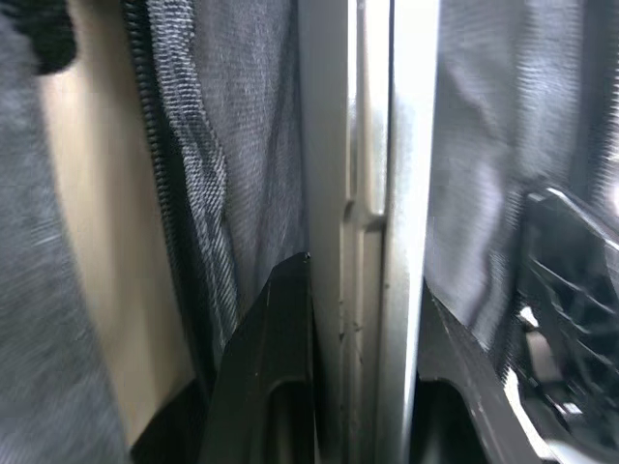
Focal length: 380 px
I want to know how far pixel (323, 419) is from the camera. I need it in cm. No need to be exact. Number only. 6
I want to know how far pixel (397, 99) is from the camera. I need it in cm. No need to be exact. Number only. 5
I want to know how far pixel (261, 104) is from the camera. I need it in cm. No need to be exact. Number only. 9
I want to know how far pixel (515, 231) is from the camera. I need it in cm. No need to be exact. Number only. 11
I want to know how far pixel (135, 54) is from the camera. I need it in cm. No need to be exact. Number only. 7
